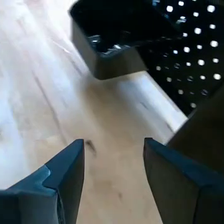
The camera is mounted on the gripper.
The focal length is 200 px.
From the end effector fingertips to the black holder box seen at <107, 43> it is 187mm.
